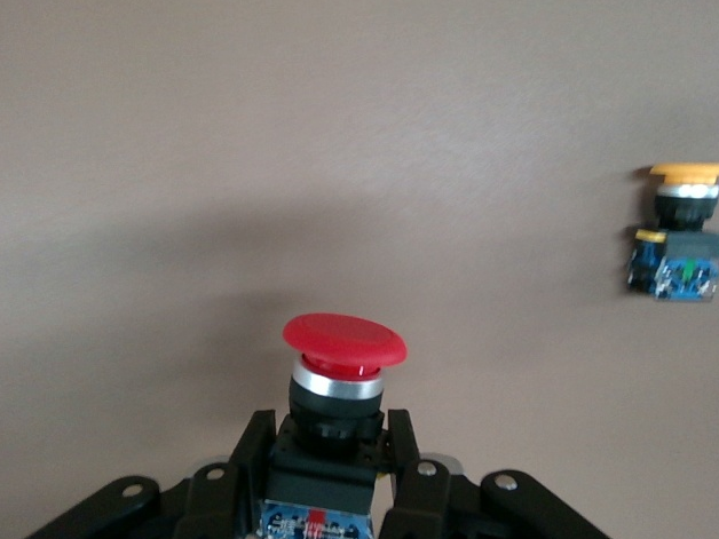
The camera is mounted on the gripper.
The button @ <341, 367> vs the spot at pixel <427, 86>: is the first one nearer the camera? yes
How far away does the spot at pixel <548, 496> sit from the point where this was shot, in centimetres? about 10 cm
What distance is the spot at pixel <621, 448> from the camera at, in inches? about 12 in
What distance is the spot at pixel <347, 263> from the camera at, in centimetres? about 27 cm
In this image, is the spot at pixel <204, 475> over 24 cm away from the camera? no
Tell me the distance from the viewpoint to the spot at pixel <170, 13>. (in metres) about 0.24 m
